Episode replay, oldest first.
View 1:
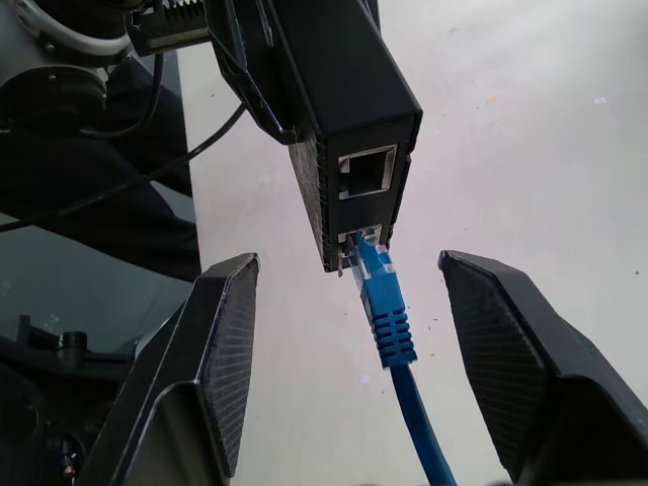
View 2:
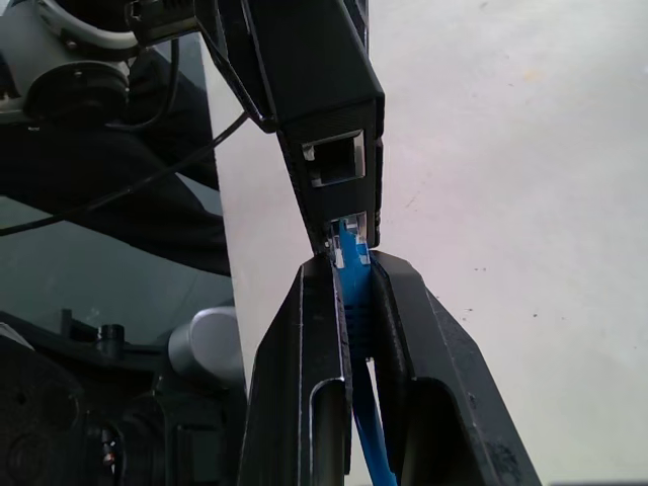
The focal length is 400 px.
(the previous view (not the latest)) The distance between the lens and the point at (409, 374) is 9.1 cm.
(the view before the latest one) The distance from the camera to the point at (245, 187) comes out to 31.3 cm.
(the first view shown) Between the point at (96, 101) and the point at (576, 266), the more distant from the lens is the point at (96, 101).
